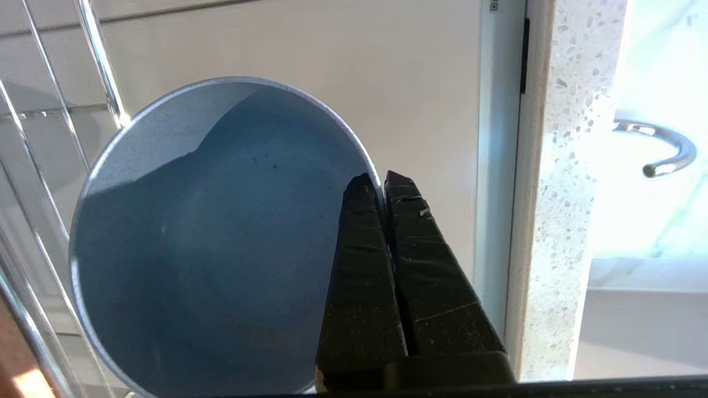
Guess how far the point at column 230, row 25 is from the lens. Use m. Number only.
0.24
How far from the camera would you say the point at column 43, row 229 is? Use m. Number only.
0.34
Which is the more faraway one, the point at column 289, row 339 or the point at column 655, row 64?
point at column 655, row 64
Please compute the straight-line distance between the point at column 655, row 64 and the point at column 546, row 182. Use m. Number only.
0.74
